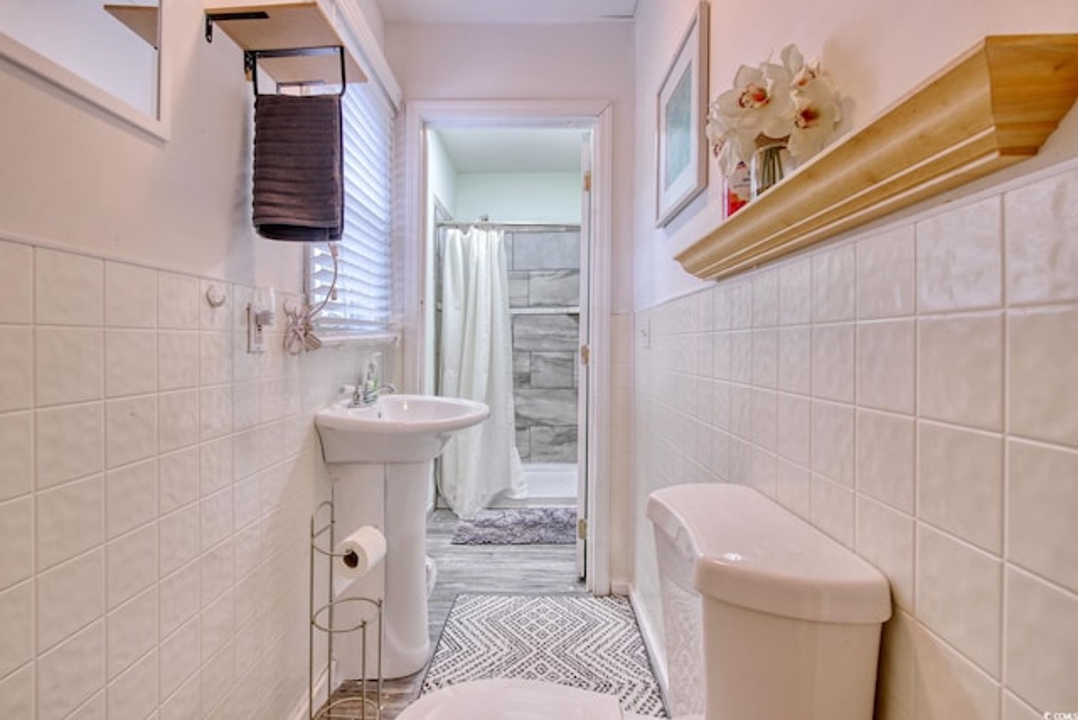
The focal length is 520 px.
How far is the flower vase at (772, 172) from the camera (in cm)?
83.6
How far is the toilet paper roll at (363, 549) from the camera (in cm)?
138.4
